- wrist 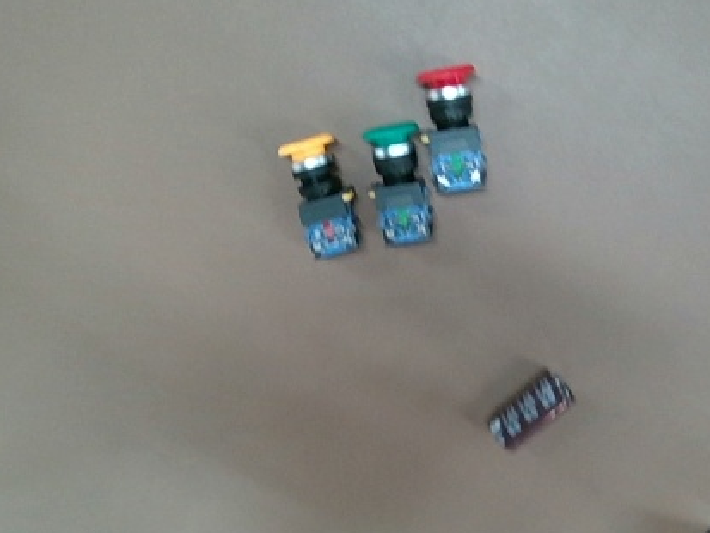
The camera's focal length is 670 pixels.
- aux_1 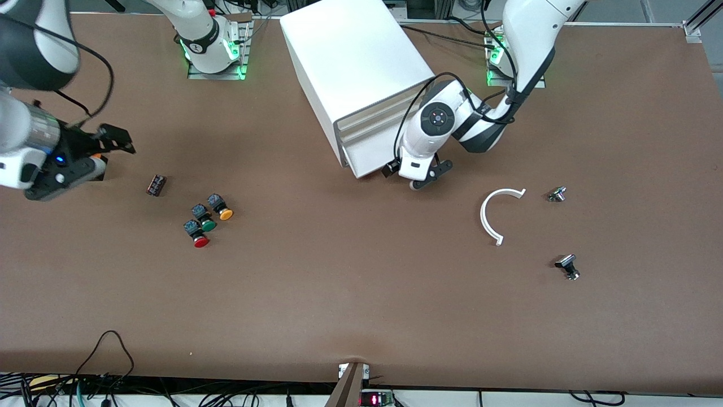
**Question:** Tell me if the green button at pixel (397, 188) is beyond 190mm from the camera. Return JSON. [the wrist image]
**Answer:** {"value": true}

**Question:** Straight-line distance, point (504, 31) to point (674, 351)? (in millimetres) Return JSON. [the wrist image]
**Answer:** {"value_mm": 251}

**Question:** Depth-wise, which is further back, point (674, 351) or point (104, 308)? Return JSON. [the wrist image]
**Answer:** {"value": "point (104, 308)"}

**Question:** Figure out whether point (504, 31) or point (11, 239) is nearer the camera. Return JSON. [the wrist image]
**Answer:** {"value": "point (504, 31)"}

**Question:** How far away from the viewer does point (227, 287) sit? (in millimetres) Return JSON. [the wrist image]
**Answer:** {"value_mm": 517}

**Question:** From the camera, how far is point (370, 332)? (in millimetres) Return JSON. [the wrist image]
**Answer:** {"value_mm": 503}

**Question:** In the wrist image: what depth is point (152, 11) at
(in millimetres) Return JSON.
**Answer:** {"value_mm": 482}

